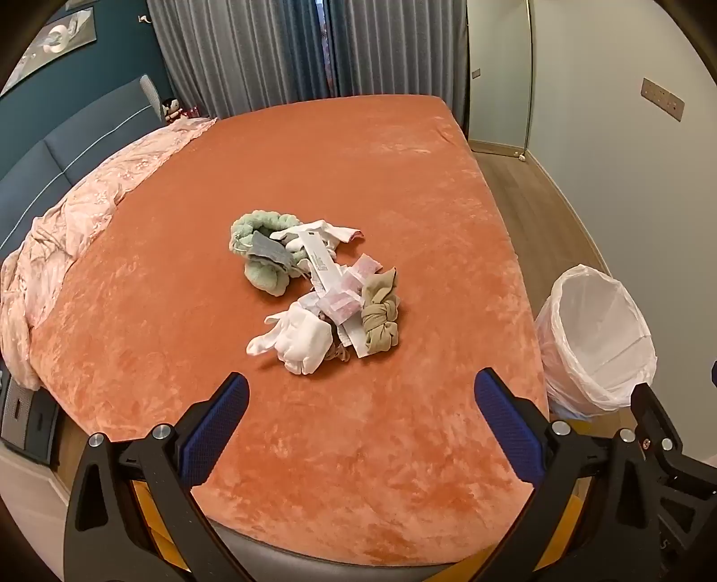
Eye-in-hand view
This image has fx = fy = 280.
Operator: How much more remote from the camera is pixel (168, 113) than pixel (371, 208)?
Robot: 96.7 cm
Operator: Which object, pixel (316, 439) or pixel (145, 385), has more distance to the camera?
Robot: Pixel (145, 385)
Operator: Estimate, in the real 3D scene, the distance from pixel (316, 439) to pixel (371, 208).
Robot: 45.0 cm
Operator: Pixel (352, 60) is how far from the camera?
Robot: 141.5 cm
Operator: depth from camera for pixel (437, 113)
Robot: 97.5 cm
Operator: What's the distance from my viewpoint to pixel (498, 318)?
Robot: 37.6 cm
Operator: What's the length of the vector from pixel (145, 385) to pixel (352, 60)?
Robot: 208.2 cm
